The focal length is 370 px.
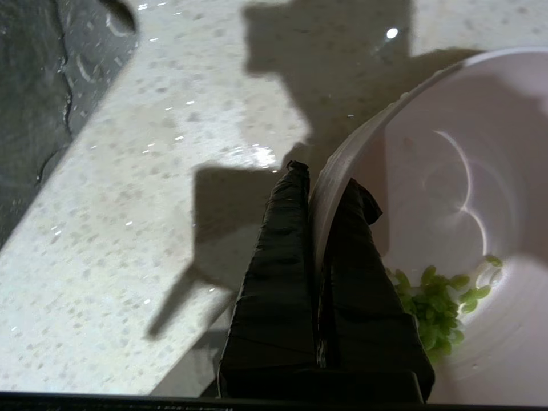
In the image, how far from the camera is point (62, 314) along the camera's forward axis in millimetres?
188

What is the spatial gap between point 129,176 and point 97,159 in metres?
0.017

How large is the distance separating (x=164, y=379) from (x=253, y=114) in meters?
0.143

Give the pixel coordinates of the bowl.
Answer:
(507, 229)

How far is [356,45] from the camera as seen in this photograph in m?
0.160

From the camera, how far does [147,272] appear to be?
0.182 m

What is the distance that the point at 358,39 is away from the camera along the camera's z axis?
0.159 metres

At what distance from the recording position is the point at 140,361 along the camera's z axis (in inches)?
7.54

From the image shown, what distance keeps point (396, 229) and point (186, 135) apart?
0.345 ft

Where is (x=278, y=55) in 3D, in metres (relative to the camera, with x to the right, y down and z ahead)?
(0.002, -0.065, 0.162)

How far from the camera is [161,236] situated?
0.586 ft

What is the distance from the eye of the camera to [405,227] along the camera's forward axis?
17.2 centimetres

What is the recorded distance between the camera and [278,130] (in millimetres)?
168

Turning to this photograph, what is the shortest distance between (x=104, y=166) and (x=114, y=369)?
0.105 meters

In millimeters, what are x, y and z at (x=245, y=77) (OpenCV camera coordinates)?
(-13, -56, 164)
